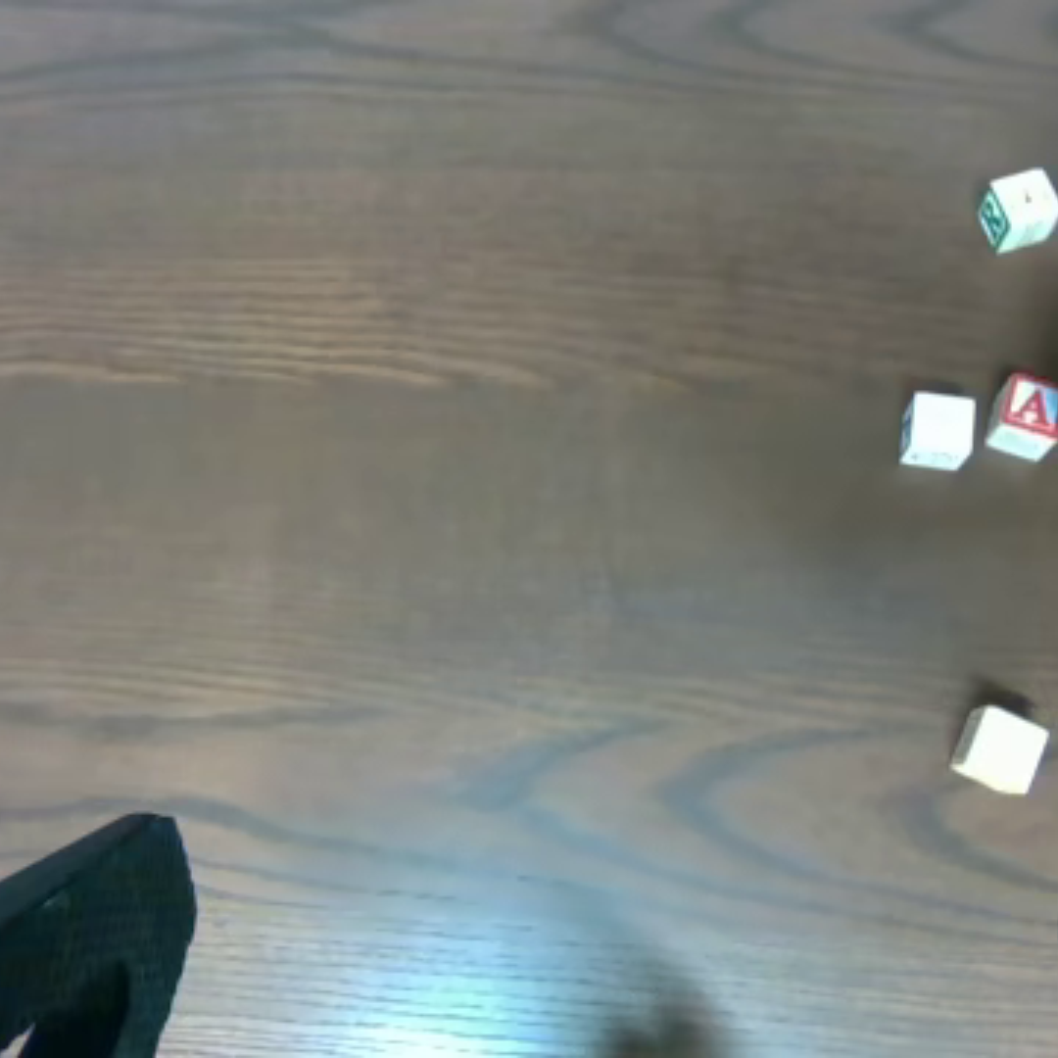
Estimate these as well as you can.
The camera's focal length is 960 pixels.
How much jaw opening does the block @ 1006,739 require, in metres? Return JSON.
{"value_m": 0.034}

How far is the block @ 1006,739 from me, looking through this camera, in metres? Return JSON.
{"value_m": 0.435}

